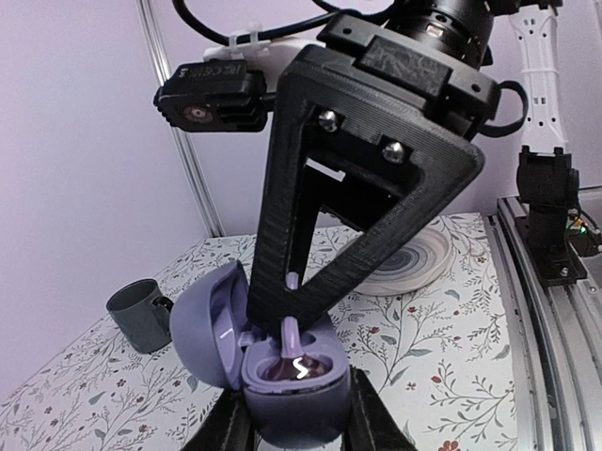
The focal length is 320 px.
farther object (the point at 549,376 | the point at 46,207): point at 46,207
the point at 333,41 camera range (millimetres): 94
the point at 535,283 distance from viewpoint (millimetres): 326
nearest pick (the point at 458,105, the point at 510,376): point at 458,105
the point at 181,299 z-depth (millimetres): 78
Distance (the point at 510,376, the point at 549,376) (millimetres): 45
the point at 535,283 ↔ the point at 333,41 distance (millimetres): 397
